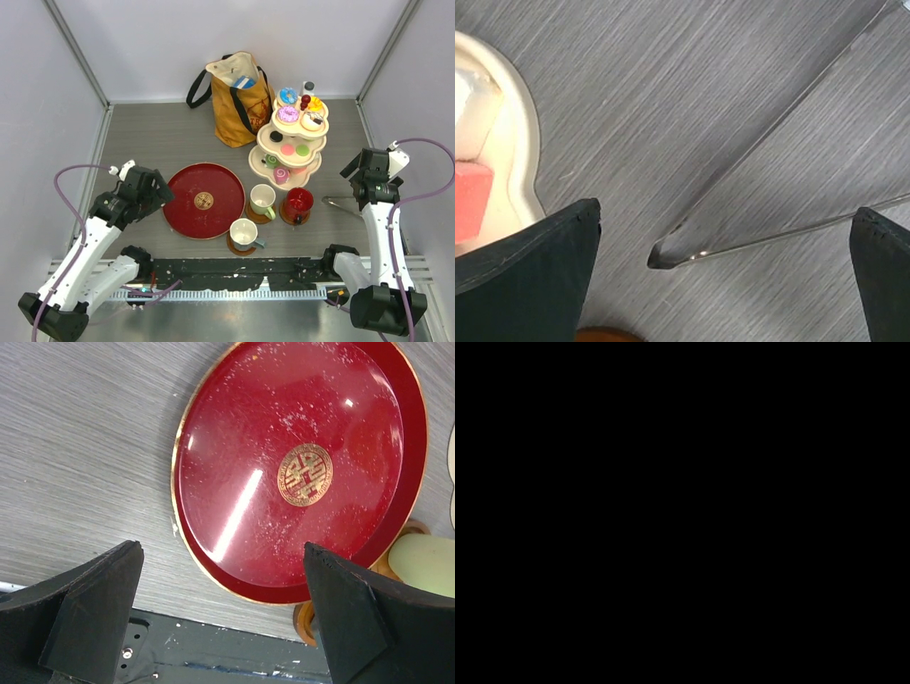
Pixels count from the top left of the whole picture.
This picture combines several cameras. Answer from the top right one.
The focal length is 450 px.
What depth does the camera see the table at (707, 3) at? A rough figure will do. Roughly 31 centimetres.
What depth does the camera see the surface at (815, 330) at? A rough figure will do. Roughly 30 centimetres.
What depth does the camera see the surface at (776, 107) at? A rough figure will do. Roughly 30 centimetres.
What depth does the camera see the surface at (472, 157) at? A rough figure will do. Roughly 33 centimetres.
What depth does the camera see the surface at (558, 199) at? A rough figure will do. Roughly 33 centimetres.
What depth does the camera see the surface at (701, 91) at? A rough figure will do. Roughly 31 centimetres.
